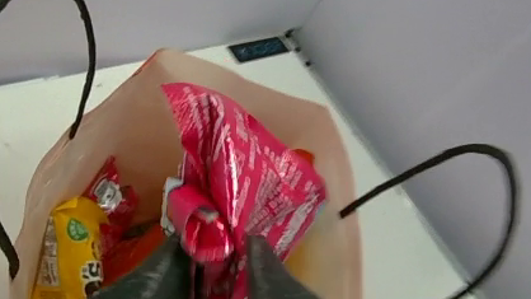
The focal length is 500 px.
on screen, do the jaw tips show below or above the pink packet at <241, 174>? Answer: Below
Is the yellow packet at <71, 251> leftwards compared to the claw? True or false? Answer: True
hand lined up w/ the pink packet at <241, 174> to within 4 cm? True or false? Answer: True
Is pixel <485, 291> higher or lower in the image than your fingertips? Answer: Lower
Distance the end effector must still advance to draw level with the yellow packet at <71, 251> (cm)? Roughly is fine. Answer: 7 cm
